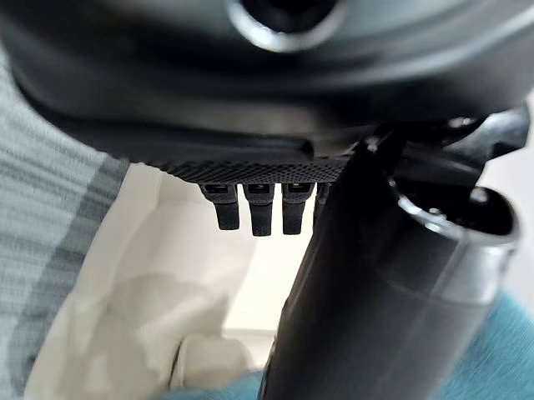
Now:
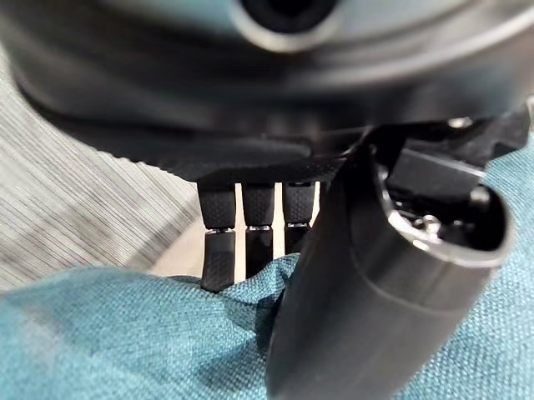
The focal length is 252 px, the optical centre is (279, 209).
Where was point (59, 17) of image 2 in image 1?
on the gripper
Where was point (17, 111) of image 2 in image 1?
out of view
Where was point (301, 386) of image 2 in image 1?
out of view
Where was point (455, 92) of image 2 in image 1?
on the gripper
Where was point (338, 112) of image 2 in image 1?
on the gripper
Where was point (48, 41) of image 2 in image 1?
on the gripper
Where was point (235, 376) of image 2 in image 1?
out of view
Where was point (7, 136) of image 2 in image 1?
out of view
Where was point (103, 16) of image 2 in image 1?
on the gripper
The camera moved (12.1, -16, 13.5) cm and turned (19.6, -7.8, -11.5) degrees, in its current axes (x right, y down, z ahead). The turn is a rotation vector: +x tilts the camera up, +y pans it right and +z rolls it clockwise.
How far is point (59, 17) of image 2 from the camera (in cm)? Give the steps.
Same point in image 1: it moves with the camera, so can't triangulate
Depth ≈ 4.2 cm
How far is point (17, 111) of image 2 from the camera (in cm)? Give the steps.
Same point in image 1: out of view, so can't triangulate
Depth ≈ 44.7 cm
